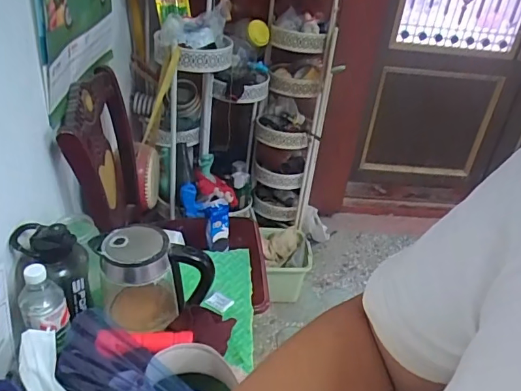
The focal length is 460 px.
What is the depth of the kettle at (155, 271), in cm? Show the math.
Edge pixels: (100, 274), (214, 274)
True size ≈ 22.1 cm
Size in the image = 214 - 100 = 114 px
Distance = focal length · true size / size in the image = 460 · 22.1 / 114 = 89.2 cm
